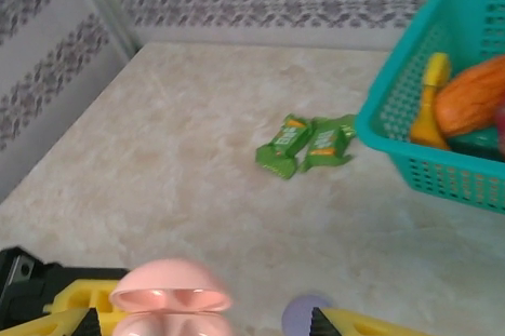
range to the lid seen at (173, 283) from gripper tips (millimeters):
69
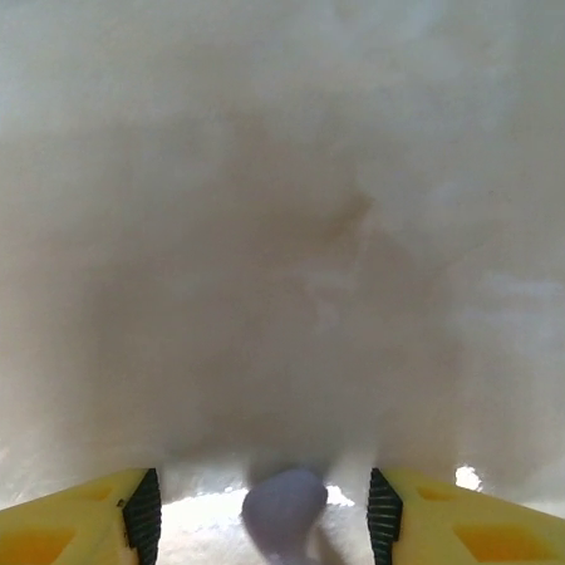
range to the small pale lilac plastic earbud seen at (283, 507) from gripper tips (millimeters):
4
